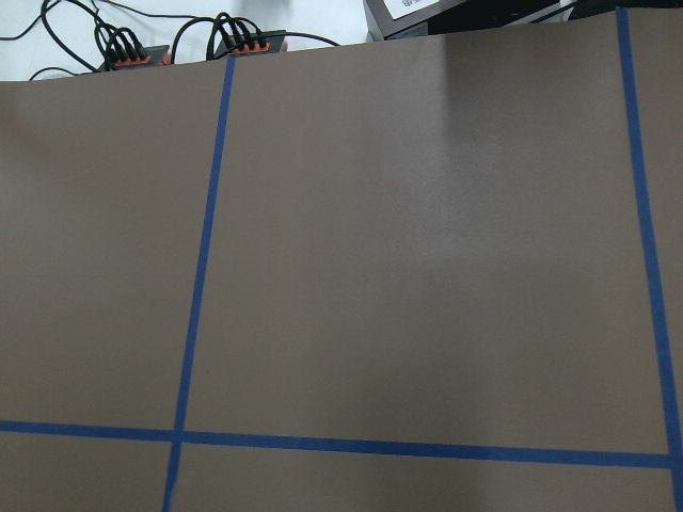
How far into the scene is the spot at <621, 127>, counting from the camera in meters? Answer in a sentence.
The spot at <621, 127> appears at a camera distance of 0.442 m.

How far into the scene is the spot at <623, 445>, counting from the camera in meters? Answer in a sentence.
The spot at <623, 445> appears at a camera distance of 0.370 m.

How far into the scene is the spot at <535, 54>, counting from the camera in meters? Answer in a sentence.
The spot at <535, 54> appears at a camera distance of 0.480 m.

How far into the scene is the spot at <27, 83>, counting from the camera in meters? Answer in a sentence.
The spot at <27, 83> appears at a camera distance of 0.604 m.

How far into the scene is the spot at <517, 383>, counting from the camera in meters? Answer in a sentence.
The spot at <517, 383> appears at a camera distance of 0.397 m.

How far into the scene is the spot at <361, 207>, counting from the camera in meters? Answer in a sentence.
The spot at <361, 207> appears at a camera distance of 0.469 m.

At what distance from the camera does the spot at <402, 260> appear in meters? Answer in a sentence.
In this image, the depth of the spot at <402, 260> is roughly 0.446 m.

